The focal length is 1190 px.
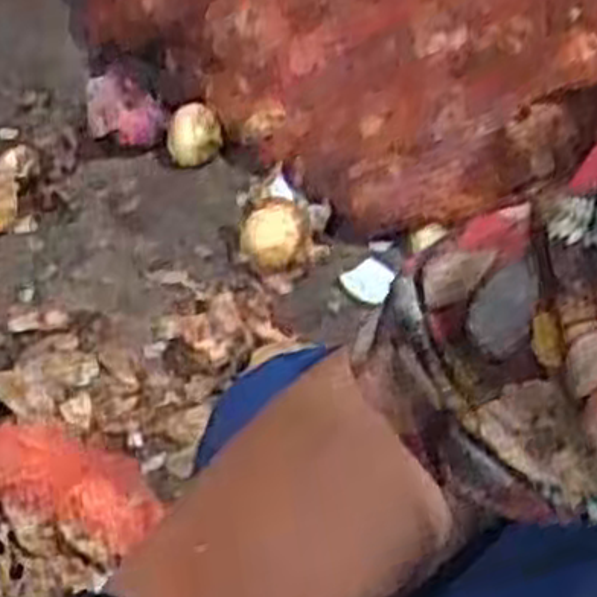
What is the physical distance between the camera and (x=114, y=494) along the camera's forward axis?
0.83 meters

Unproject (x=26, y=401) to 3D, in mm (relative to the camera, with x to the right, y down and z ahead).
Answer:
(-244, 92, 1050)

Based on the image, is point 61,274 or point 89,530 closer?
point 89,530

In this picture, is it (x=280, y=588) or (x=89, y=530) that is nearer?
(x=280, y=588)

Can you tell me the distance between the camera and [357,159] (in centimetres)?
122.2

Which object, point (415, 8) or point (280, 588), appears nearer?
point (280, 588)

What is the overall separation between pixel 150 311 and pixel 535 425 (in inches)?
31.27

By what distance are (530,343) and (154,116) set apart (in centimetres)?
97.8

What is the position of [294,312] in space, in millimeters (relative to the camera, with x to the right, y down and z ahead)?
(-4, 14, 1136)

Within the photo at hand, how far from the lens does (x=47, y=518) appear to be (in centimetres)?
83.3

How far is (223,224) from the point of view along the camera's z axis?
1.22 meters

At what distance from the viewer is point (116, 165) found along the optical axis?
1.28 meters

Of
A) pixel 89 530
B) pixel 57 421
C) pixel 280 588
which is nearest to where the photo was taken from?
pixel 280 588

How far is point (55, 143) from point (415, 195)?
1.374 feet

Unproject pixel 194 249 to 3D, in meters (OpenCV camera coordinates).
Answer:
(-0.106, -0.050, 1.209)

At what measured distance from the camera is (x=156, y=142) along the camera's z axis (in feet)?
4.23

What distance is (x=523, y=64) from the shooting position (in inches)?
47.97

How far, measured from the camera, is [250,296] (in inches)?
44.34

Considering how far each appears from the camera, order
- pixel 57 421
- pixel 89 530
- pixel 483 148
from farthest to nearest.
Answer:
pixel 483 148 → pixel 57 421 → pixel 89 530

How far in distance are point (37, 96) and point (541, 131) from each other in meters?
0.57

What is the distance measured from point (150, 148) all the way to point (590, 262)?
98.8 cm

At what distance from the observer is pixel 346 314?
3.772 feet

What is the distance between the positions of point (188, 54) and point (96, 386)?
0.42 m
